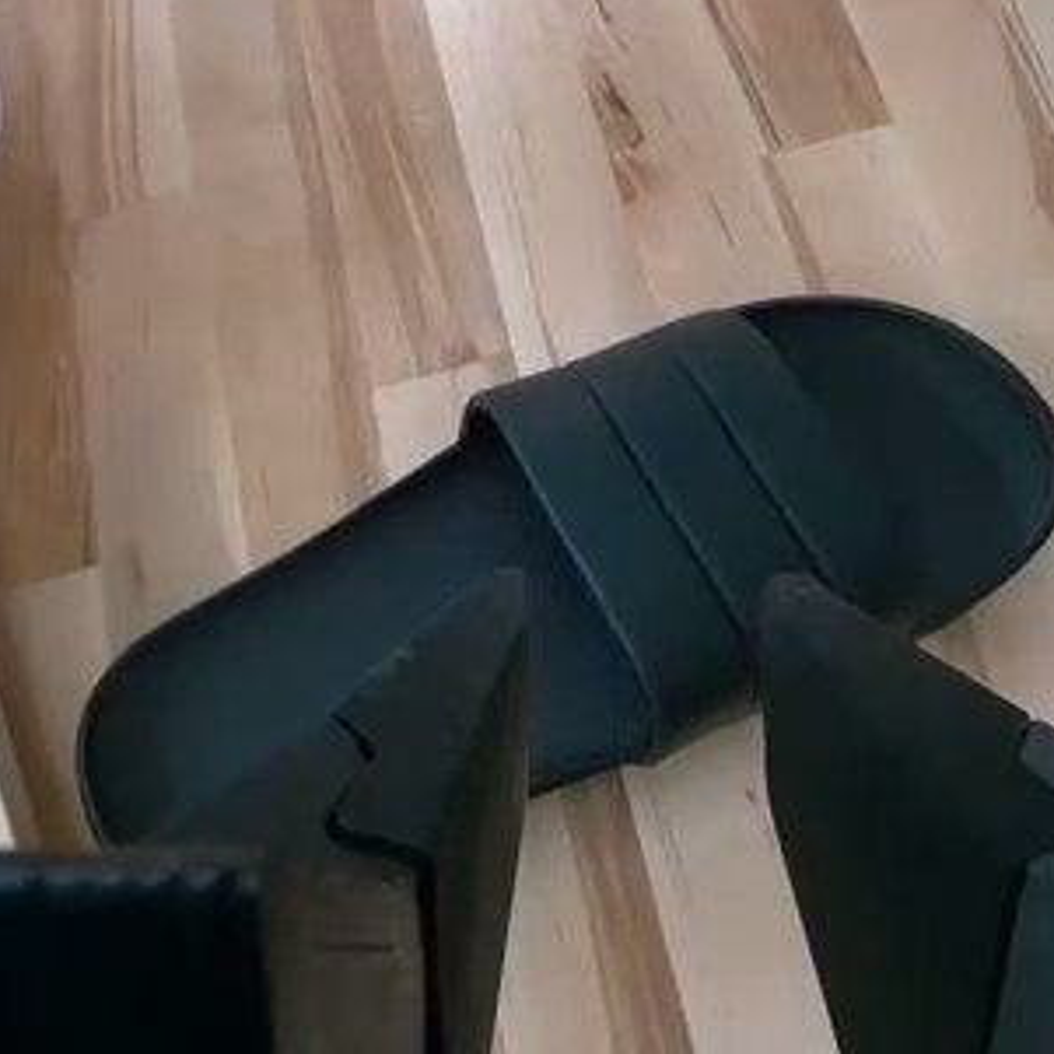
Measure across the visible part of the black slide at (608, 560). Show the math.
True span ≈ 25.7 cm
Edge pixels: (77, 758), (1042, 400)
Span in the image = sqrt((1042 - 77)^2 + (758 - 400)^2) = 1029 px
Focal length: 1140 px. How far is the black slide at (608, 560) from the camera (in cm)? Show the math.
Distance from the camera = focal length * true span / span in the image = 1140 * 25.7 / 1029 = 28.5 cm
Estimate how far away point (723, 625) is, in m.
0.244
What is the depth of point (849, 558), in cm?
25.4
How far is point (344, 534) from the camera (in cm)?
29.8
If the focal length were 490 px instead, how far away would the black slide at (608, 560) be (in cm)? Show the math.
Distance from the camera = focal length * true span / span in the image = 490 * 25.7 / 1029 = 12.2 cm
